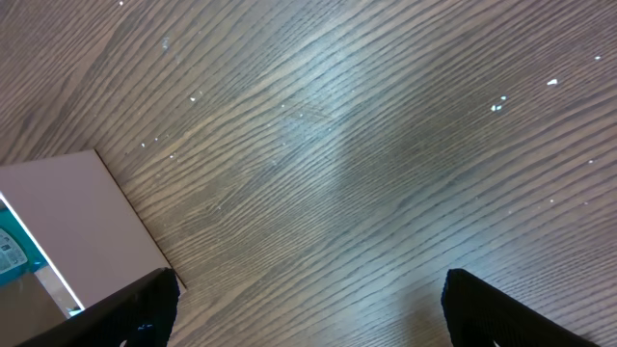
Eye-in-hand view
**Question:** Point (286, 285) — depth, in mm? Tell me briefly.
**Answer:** 328 millimetres from the camera.

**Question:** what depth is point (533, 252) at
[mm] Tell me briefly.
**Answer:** 273 millimetres, roughly.

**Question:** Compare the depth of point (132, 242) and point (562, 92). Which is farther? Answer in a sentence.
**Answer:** Point (132, 242) is the farther one.

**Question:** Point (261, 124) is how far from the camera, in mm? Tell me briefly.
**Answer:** Maybe 293 millimetres.

